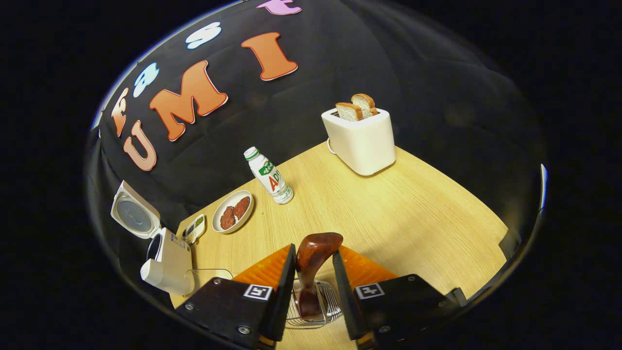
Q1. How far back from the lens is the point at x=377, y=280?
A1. Approximately 7.5 cm.

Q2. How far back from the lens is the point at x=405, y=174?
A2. Approximately 33.2 cm.

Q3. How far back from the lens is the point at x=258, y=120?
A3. Approximately 57.0 cm.

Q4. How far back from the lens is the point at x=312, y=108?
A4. Approximately 59.7 cm.

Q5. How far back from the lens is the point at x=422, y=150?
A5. Approximately 65.6 cm.

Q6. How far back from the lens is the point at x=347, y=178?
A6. Approximately 41.3 cm.

